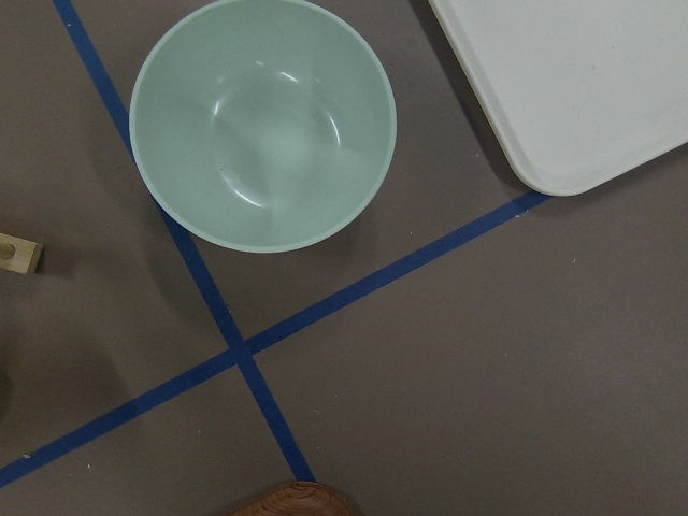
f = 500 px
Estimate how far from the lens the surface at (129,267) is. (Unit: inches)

11.7 in

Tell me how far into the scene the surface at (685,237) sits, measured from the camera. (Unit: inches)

12.6 in

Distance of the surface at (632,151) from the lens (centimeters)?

31.6 cm

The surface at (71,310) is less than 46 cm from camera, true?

yep

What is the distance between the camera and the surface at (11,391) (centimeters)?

29.0 cm

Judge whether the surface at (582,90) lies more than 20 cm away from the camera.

yep

